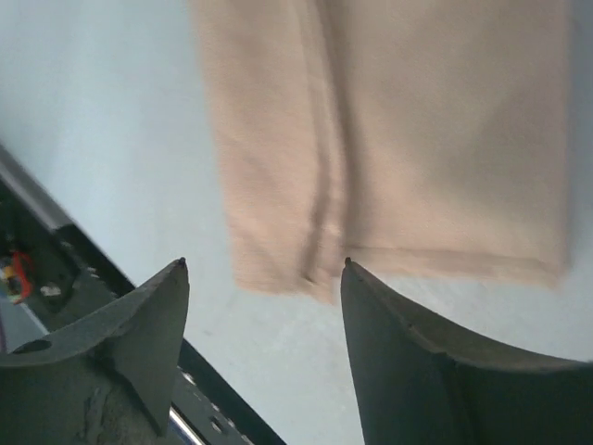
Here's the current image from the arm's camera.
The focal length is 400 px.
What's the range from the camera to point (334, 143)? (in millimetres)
206
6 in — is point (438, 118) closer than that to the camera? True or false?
false
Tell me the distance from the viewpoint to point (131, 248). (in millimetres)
300
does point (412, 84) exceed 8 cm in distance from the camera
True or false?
true
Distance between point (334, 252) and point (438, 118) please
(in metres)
0.09
